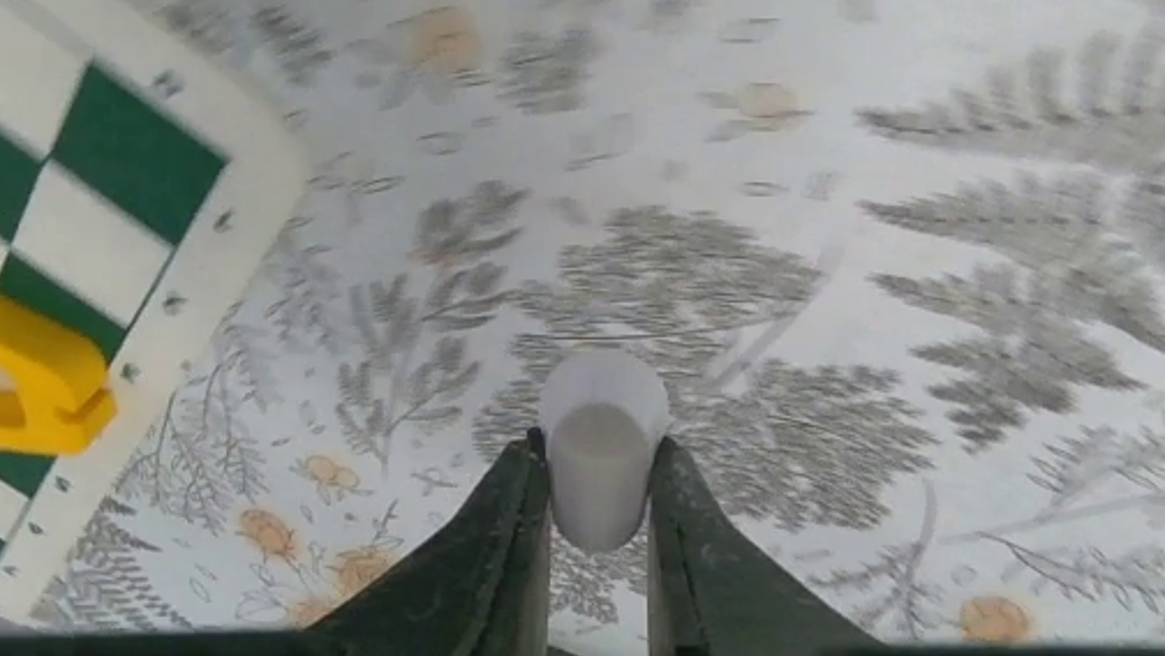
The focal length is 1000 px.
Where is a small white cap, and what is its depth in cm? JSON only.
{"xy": [606, 407], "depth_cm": 13.5}
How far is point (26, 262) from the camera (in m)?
0.265
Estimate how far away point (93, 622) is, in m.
0.387
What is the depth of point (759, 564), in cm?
9.5
